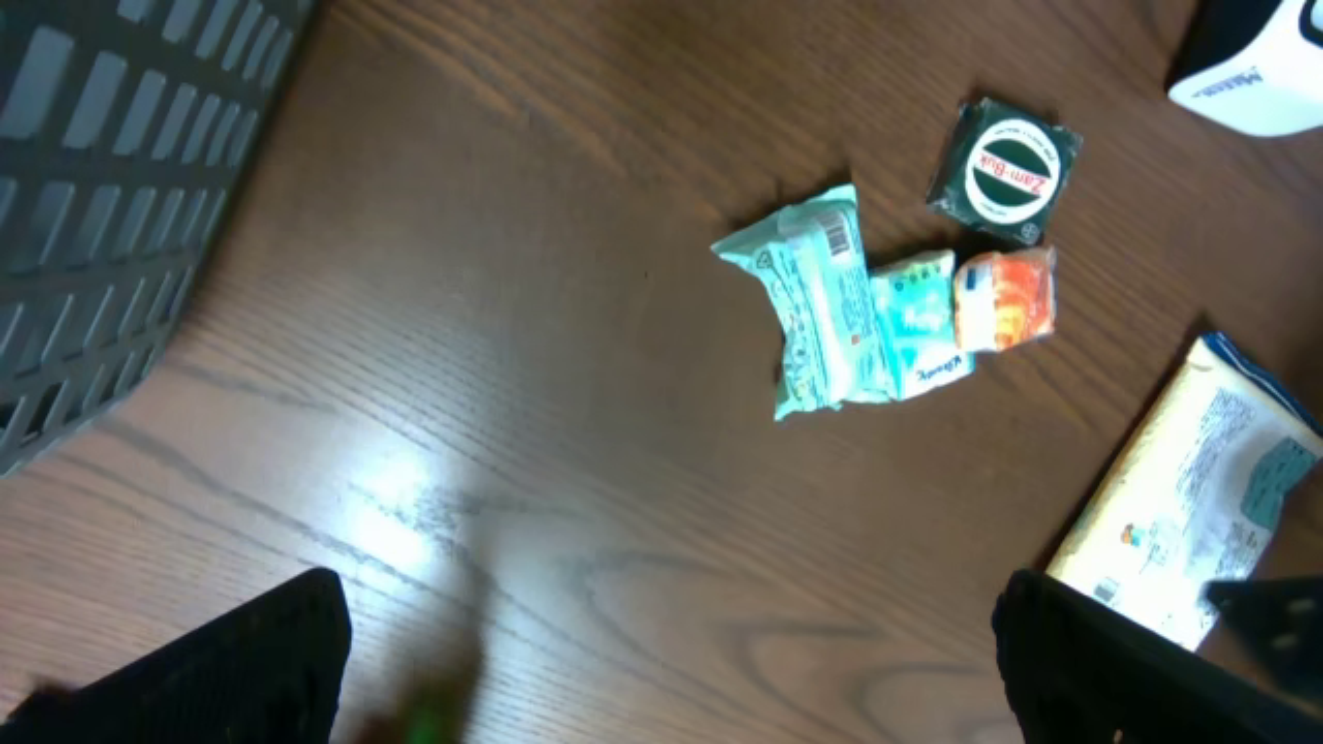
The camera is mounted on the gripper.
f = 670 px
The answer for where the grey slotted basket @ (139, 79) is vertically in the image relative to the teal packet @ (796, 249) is up.
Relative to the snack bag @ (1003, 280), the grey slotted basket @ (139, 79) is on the left in the image.
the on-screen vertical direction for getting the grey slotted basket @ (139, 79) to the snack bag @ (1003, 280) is down
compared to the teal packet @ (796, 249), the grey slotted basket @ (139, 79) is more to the left in this shot.
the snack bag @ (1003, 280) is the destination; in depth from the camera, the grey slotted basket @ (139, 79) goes farther
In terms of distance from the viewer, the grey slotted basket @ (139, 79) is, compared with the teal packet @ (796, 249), closer.
